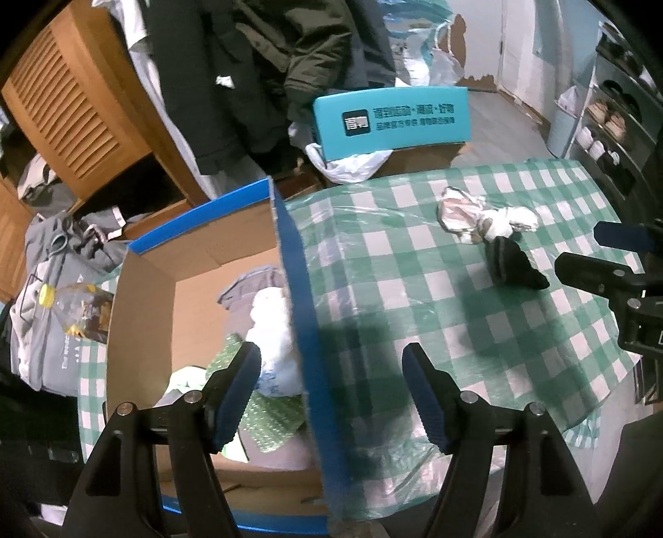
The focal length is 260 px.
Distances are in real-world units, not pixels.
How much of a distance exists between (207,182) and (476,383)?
2.396 feet

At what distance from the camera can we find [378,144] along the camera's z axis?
0.457 metres

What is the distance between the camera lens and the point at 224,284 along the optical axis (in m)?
0.332

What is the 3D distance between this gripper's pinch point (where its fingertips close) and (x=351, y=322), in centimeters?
13.6

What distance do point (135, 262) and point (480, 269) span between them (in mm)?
456

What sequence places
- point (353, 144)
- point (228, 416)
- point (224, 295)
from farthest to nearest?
point (353, 144)
point (224, 295)
point (228, 416)

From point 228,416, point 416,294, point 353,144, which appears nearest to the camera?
point 228,416

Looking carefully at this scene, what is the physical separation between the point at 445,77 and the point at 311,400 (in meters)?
0.648

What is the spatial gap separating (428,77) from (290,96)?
30.3 centimetres

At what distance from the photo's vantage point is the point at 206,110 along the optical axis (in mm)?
389

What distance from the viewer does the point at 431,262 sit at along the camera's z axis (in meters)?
0.295

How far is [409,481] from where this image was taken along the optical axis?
176 millimetres

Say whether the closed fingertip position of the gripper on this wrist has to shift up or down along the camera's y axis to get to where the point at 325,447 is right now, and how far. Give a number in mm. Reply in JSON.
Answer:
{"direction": "down", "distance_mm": 79}

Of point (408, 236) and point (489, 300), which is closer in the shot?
point (489, 300)

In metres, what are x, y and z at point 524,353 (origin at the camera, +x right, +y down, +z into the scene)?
(0.226, 0.086, 0.223)

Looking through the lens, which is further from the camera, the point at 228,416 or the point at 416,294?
the point at 416,294

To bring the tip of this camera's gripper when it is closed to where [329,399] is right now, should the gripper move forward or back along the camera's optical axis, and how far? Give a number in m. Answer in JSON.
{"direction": "forward", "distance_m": 0.083}

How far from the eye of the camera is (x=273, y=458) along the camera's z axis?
20.2 cm

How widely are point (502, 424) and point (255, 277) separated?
23.4cm

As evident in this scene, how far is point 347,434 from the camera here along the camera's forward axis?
213 millimetres

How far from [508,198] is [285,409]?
416 millimetres

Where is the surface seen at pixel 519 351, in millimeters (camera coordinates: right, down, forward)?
(218, 84, 226)

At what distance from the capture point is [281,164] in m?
0.801

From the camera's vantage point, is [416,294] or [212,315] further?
[212,315]

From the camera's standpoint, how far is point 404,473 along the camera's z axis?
0.183 meters

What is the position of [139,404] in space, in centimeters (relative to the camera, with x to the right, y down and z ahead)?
(-22.3, 14.7, 20.7)

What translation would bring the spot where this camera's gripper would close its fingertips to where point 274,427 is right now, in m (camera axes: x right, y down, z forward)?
(-0.048, 0.095, 0.061)
